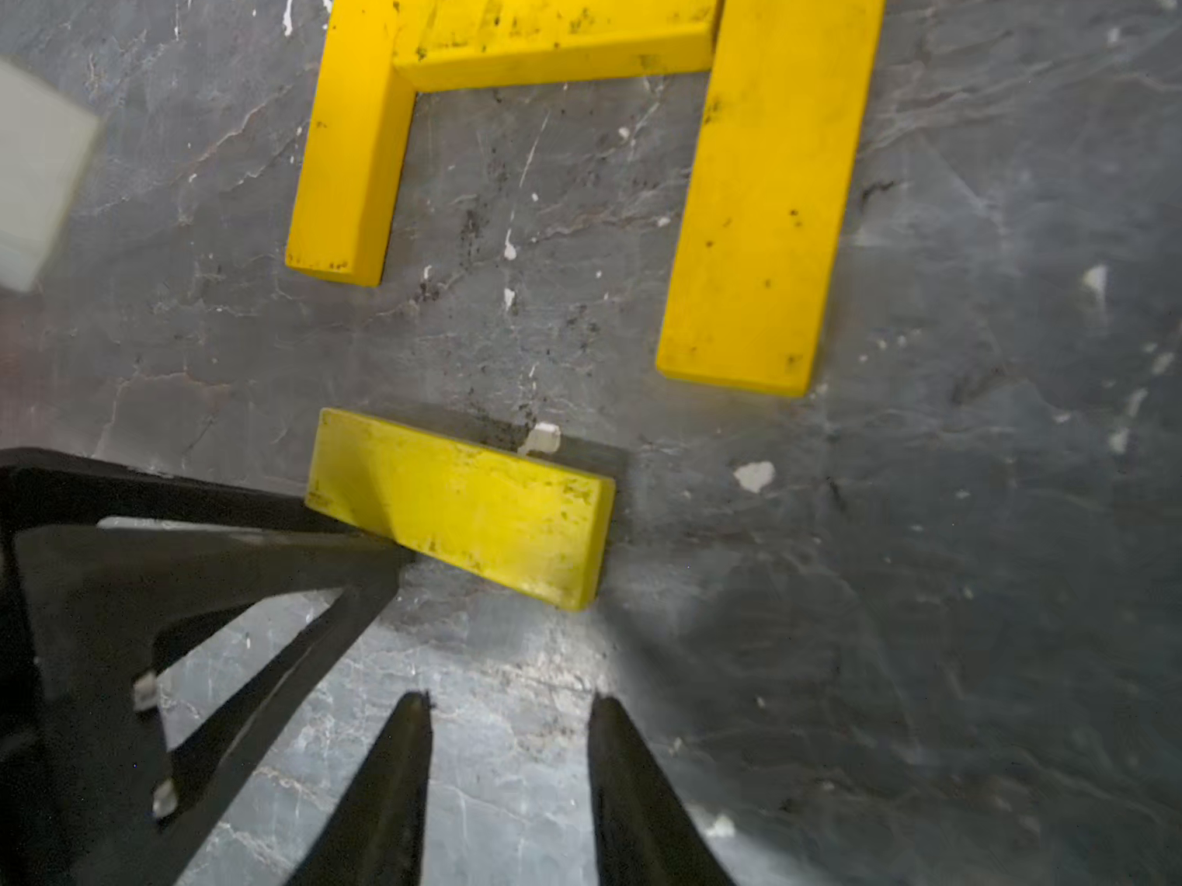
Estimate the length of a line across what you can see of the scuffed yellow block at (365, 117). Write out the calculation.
Actual span ≈ 3.1 cm
Opposite edges: (313, 108), (409, 126)
Span in pixels = sqrt((409 - 313)^2 + (126 - 108)^2) = 98 px
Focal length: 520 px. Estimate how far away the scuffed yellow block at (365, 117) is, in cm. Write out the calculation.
Distance = focal length * actual span / span in pixels = 520 * 3.1 / 98 = 16.4 cm
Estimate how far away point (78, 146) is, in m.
0.082
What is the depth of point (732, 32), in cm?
10.7
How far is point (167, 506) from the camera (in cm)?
13.5
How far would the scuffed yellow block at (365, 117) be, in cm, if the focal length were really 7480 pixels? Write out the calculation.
Distance = focal length * actual span / span in pixels = 7480 * 3.1 / 98 = 236.6 cm
